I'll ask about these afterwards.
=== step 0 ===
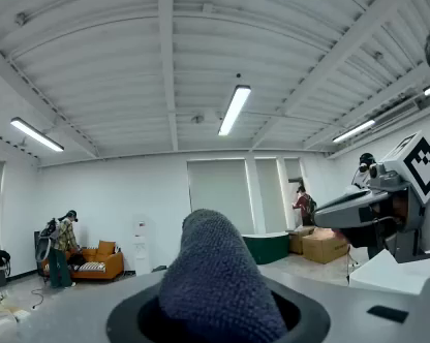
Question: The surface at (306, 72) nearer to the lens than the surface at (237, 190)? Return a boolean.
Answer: True

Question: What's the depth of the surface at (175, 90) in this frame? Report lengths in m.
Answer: Approximately 2.05 metres.

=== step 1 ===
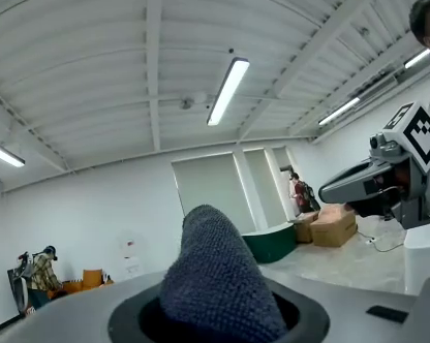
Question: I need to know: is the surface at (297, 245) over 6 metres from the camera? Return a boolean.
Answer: False

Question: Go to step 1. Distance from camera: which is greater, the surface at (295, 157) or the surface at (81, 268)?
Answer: I think the surface at (295, 157).

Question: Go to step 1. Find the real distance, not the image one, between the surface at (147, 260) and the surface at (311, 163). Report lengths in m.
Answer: roughly 5.20 metres

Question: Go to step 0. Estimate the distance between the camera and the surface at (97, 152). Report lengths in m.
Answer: The camera is 3.05 metres from the surface at (97, 152).

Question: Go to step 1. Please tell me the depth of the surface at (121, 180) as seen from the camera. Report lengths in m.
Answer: 2.74 metres from the camera.

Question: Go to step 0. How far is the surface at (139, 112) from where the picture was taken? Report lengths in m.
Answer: Estimated at 2.34 metres.

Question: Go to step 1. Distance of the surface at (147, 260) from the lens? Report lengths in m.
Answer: The camera is 2.38 metres from the surface at (147, 260).

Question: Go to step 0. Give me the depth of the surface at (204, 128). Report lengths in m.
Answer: It's roughly 3.13 metres from the lens.

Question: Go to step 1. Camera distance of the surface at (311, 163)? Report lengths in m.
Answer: Around 4.58 metres.

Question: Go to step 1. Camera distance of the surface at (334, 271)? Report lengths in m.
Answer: Roughly 1.47 metres from the viewpoint.

